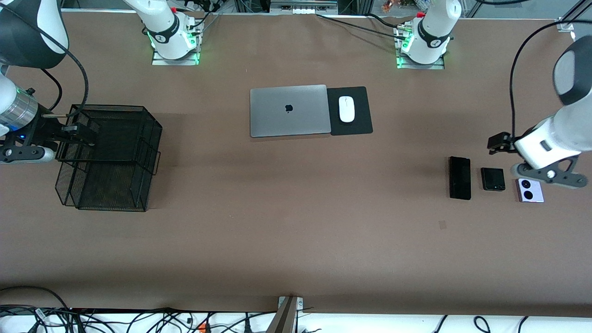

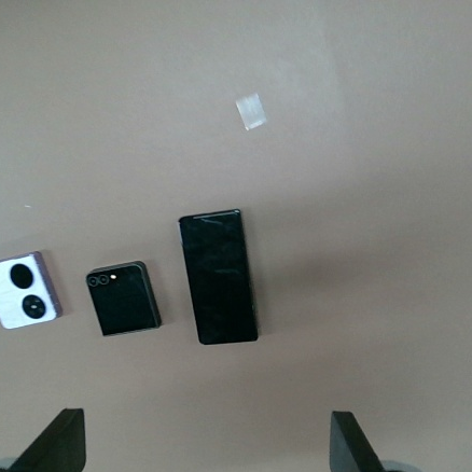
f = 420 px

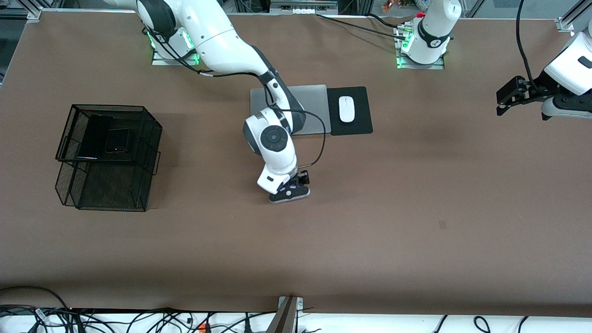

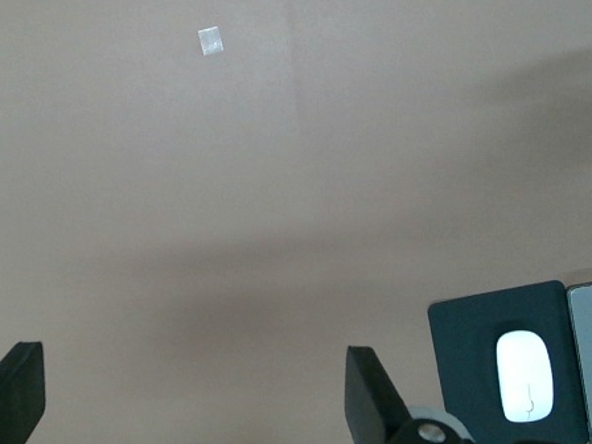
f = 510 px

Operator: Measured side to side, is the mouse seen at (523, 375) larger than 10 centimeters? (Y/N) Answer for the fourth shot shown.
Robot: N
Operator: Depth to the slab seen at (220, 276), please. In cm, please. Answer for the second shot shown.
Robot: I'd estimate 47.1 centimeters.
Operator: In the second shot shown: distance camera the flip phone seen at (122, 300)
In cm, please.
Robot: The depth is 49.3 centimeters.
